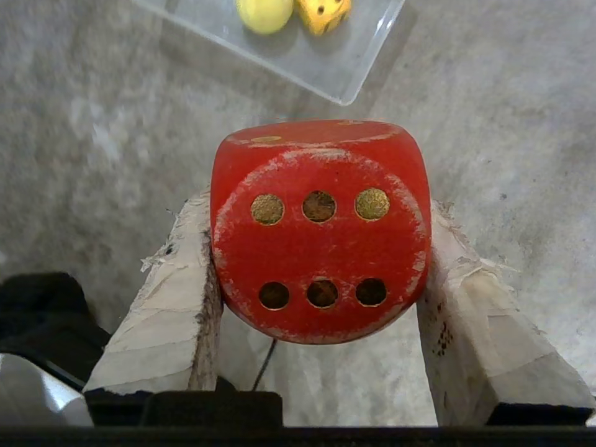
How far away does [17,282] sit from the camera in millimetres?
462

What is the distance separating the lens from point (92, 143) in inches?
20.05

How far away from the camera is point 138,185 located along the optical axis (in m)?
0.519

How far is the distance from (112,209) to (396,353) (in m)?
0.435

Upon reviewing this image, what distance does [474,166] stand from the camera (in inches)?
20.29

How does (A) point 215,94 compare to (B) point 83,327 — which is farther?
(A) point 215,94

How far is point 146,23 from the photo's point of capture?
48.6cm

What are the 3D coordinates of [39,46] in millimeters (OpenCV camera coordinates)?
(-330, -225, 490)

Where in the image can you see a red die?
(320, 230)

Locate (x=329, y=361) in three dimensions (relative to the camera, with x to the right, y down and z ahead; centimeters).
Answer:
(4.2, 19.3, 55.9)

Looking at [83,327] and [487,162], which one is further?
[487,162]

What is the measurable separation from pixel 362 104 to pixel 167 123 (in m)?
0.248

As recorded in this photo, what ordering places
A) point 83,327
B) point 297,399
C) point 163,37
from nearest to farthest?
point 83,327
point 163,37
point 297,399

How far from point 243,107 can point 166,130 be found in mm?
103

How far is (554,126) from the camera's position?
1.670 feet

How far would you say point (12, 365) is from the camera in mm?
289

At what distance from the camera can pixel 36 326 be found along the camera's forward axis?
0.331 meters

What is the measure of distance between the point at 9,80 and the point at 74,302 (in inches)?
11.83
